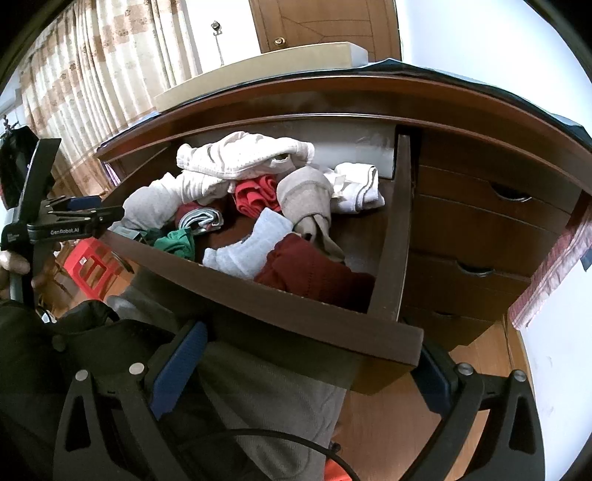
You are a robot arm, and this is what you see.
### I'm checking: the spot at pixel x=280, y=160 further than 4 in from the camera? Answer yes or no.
yes

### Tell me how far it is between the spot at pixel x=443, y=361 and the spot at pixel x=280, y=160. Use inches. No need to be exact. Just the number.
8

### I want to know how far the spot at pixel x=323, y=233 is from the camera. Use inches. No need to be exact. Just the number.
7

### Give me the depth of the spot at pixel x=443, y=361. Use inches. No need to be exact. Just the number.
3

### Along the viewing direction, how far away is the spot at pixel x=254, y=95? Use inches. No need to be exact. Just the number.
8

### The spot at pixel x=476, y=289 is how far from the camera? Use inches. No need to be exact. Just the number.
13

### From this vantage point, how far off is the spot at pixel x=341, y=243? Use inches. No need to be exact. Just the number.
8

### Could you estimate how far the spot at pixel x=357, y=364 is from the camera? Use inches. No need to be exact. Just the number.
3

